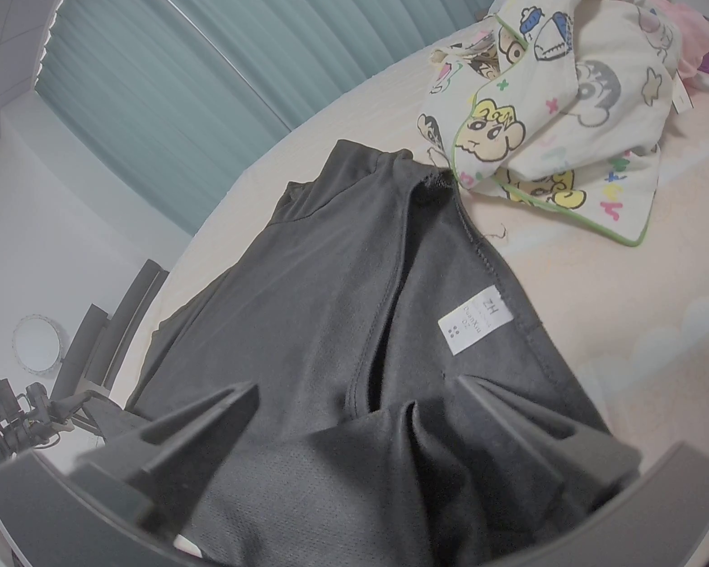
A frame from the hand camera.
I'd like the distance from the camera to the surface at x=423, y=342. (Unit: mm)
110mm

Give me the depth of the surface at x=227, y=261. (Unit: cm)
36.2cm

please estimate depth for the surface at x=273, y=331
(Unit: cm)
18.1cm

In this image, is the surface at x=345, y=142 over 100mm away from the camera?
Yep

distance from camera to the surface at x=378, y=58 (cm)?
97.1cm

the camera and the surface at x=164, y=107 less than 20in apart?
Nope

